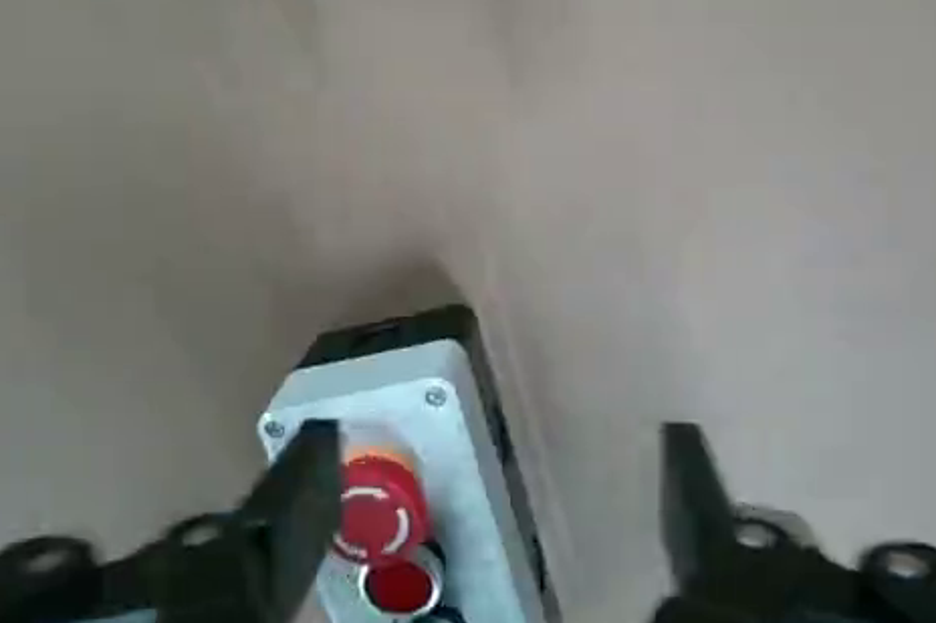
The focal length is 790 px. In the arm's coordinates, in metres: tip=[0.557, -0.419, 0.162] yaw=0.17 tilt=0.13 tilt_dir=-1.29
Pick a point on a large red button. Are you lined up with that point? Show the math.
Large red button: at (380, 507)
Where the gripper would land: (526, 220)
Error right in the image ≈ -0.046 m
Error up in the image ≈ -0.072 m
Image right, in the arm's axes = (cos(yaw), sin(yaw)) = (cos(0.17), sin(0.17)) = (0.986, 0.169)
Image up, in the arm's axes = (-sin(yaw), cos(yaw)) = (-0.169, 0.986)
Move = error right * image right + error up * image up = -0.046 * (0.986, 0.169) + (-0.072) * (-0.169, 0.986) = (-0.033, -0.079) m
New position = tip + move = (0.557, -0.419) + (-0.033, -0.079) = (0.524, -0.498) m
Length of the move = sqrt((-0.033)^2 + (-0.079)^2) = 0.086 m
Lined up (within 0.02 m)? 0.086 >= 0.02, so no
